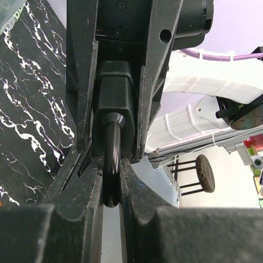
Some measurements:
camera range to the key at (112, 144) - 127 millimetres.
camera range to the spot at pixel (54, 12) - 698 millimetres.
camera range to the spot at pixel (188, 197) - 2888 millimetres.
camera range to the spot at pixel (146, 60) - 158 millimetres.
